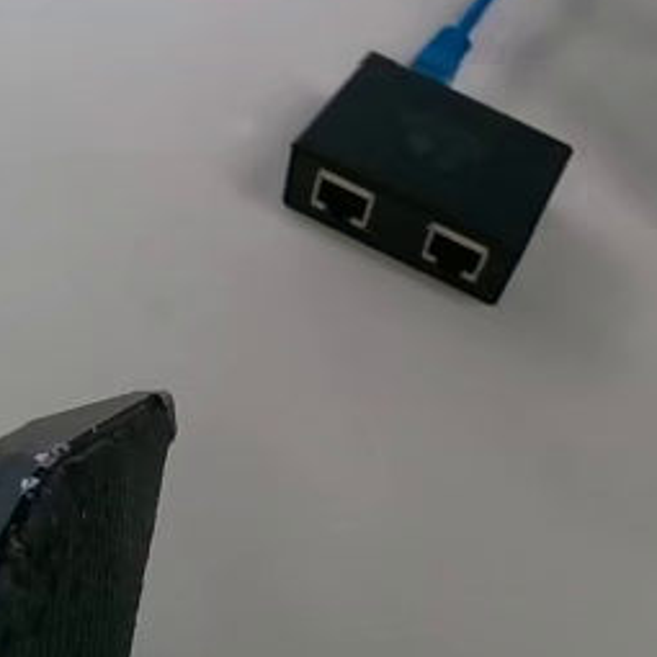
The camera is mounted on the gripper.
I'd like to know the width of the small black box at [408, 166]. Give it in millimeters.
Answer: Just about 52 millimeters.
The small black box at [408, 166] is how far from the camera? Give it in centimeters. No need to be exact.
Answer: Somewhere near 22 centimeters.
